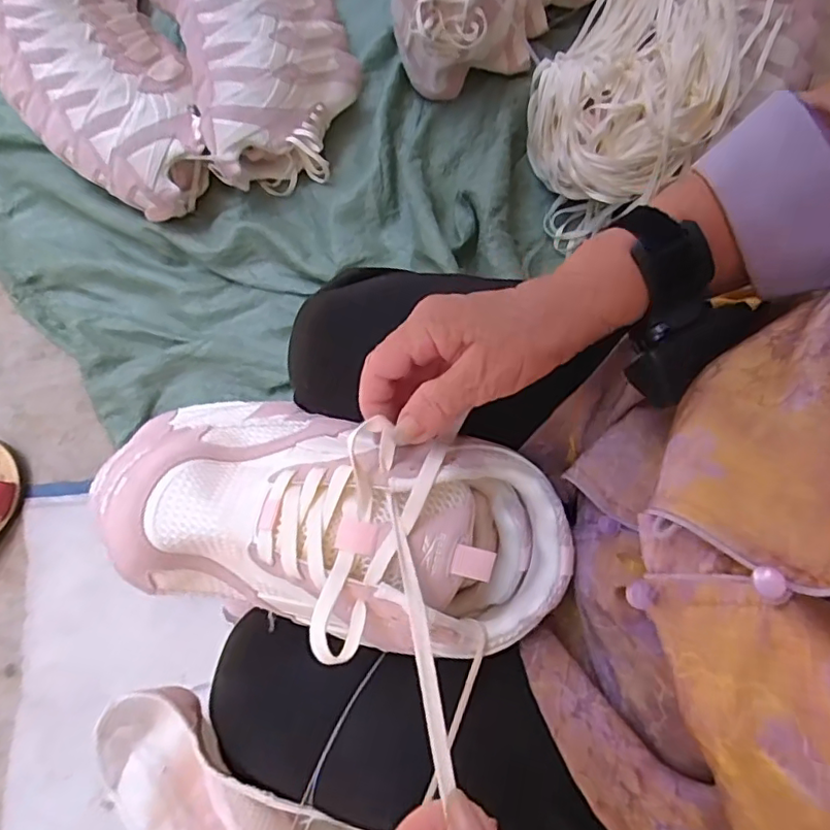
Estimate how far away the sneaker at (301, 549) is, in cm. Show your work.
Edge pixels: (90, 489), (566, 587)
Real size across the view ≈ 27.6 cm
Size in pixels = √((566 - 90)² + (587 - 489)²) = 486 px
Focal length ≈ 580 px
Depth = focal length · real size / size in pixels = 580 · 27.6 / 486 = 32.9 cm
